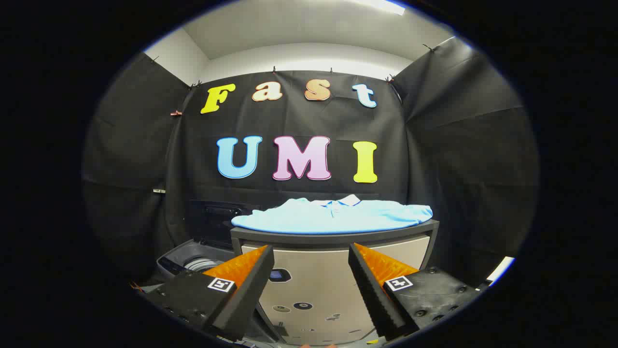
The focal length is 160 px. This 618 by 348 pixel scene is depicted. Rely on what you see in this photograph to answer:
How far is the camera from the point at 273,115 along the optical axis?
105.8 centimetres

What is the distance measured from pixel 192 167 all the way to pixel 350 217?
125.6cm

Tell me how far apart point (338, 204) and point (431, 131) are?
0.89 metres

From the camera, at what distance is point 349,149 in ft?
3.51

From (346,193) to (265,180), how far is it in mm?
561

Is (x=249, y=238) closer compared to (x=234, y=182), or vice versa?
(x=249, y=238)

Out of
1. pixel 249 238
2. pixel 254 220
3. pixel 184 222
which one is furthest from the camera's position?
pixel 184 222

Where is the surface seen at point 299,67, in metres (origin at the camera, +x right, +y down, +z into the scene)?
(-0.121, -1.188, 1.090)

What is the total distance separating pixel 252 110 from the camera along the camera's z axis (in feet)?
3.45

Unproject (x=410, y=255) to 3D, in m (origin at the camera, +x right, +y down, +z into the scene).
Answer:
(0.196, 0.172, 0.236)

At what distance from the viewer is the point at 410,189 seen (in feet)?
3.30

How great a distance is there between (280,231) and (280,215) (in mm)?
90

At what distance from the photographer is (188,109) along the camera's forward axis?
1.01 metres

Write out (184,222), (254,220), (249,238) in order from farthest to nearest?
(184,222) → (254,220) → (249,238)

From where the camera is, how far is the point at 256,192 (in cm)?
103.2

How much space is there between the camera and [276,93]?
1.07 meters

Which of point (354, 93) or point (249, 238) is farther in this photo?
point (354, 93)

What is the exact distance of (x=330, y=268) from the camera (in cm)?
24.5

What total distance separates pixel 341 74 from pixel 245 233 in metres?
1.51

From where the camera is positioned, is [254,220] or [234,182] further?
[234,182]

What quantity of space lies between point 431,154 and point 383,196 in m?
0.49

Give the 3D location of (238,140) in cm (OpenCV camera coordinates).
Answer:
(-53.7, -33.4, 103.6)

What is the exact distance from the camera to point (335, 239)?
0.24m
